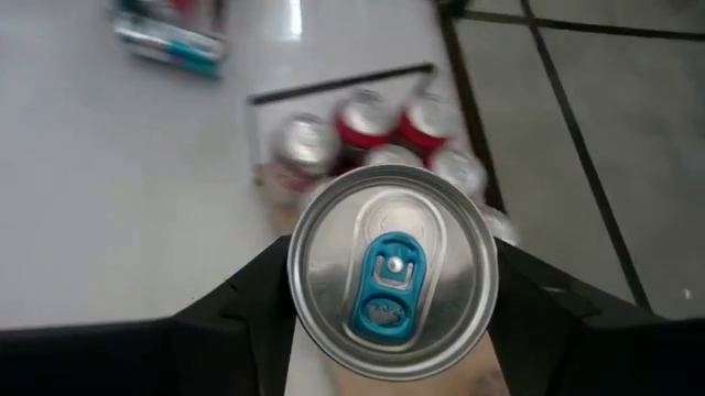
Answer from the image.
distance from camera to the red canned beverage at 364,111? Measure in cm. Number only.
35.6
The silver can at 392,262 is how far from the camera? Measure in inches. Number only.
3.4
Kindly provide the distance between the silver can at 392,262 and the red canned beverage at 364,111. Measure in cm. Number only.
28.8
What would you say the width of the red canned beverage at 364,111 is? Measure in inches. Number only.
2.4
